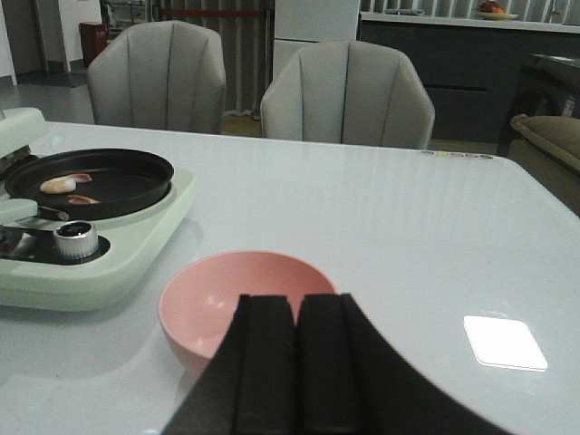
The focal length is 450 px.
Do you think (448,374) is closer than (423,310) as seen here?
Yes

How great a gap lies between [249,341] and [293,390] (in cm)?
1.5

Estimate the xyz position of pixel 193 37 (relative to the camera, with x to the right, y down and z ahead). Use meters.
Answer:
(-0.330, -0.596, 1.579)

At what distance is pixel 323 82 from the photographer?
133.8cm

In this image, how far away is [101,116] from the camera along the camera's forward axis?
62.72 inches

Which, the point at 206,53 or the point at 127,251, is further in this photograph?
the point at 206,53

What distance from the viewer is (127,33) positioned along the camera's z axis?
5.220ft

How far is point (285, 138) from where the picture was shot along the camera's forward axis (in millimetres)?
1306

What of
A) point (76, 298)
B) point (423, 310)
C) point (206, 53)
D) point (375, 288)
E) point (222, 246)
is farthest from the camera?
point (206, 53)

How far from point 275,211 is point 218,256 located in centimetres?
24.7

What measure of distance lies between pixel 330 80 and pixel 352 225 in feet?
2.785

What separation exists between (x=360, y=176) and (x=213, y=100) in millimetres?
900

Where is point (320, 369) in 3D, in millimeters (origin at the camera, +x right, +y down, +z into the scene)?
(6, 31, 86)

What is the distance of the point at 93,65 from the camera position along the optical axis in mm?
1538

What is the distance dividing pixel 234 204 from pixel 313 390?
56.1 cm

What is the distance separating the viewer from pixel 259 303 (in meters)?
0.106

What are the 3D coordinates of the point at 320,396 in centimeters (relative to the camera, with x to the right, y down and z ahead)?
(0.6, 3.4, 8.0)

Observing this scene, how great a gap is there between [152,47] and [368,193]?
1.228 metres

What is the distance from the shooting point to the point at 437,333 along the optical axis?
0.406m

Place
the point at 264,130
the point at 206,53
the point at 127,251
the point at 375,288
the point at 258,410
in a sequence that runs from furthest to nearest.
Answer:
the point at 206,53, the point at 264,130, the point at 375,288, the point at 127,251, the point at 258,410

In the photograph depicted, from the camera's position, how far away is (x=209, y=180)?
711 mm

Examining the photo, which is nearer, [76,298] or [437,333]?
[76,298]

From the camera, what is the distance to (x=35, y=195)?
1.625 ft
